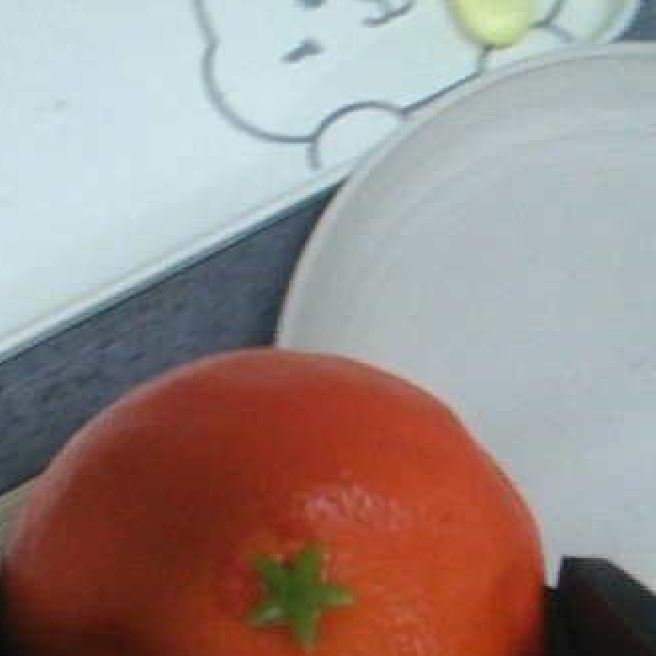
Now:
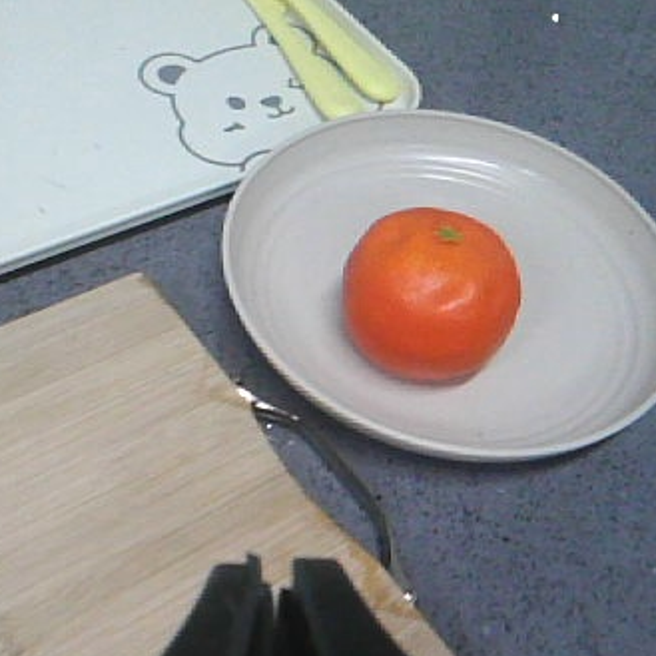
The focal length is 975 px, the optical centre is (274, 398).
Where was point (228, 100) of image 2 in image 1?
out of view
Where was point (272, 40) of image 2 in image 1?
out of view
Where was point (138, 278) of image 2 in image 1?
hidden
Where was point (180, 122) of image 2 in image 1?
[208, 41]
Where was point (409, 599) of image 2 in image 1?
out of view
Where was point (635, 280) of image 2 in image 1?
out of view
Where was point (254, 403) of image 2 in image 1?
out of view
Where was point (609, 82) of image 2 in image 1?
out of view
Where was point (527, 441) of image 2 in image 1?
out of view
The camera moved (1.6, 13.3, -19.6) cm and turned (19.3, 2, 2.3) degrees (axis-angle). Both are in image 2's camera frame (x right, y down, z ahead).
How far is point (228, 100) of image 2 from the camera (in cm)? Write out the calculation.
Match in image 1: out of view, so can't triangulate
Depth by eye ≈ 49.8 cm
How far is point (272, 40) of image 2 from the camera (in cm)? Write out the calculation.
Match in image 1: out of view, so can't triangulate
Depth by eye ≈ 53.2 cm
